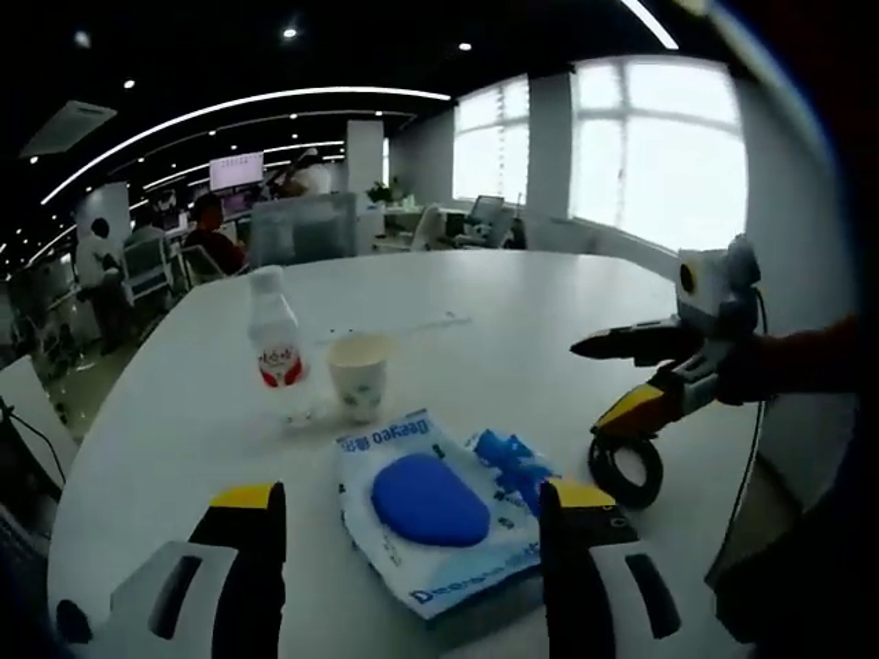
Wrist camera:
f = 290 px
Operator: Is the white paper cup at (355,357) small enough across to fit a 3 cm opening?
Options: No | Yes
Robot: No
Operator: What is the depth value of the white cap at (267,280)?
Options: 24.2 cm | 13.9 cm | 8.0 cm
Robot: 24.2 cm
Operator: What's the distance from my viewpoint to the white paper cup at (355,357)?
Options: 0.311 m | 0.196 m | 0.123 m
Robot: 0.311 m
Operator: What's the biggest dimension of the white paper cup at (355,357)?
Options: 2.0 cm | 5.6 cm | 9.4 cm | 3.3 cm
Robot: 9.4 cm
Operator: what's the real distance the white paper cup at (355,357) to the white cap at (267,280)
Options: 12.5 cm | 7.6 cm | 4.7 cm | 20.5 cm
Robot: 12.5 cm
